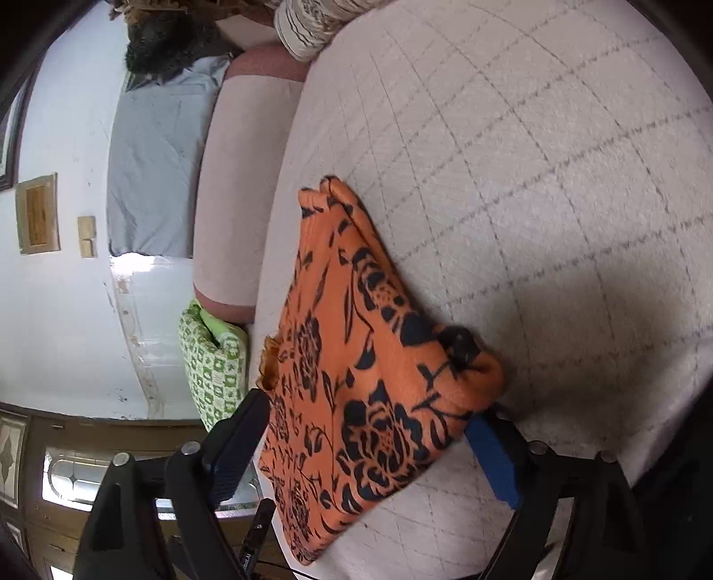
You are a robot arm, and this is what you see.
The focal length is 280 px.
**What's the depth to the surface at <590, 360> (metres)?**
approx. 0.073 m

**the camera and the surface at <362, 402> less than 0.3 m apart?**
yes

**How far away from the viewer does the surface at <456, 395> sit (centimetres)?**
approx. 9.5 cm

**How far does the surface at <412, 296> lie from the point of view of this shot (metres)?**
approx. 0.155 m

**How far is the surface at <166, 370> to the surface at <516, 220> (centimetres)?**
approx. 151.0 cm

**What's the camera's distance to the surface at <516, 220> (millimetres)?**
approx. 100 mm

